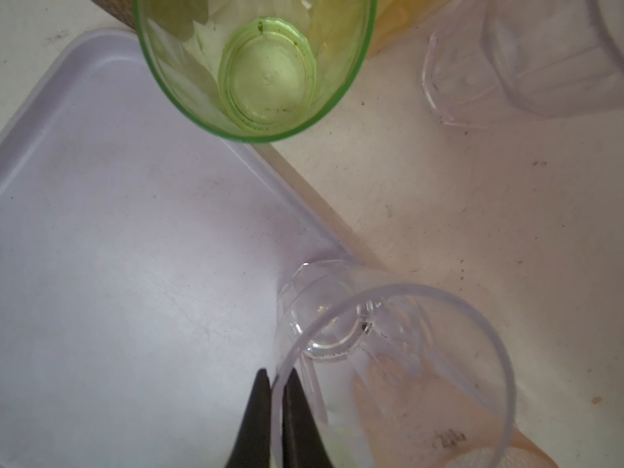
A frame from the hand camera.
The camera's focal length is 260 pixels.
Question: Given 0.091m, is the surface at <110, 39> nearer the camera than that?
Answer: No

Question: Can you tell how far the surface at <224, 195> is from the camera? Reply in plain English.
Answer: Looks like 0.158m.

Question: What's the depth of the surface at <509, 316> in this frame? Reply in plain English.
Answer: Around 0.213m.

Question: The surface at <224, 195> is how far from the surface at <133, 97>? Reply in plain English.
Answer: The distance is about 0.074m.

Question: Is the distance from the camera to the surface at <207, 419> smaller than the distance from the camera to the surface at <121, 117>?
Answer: No

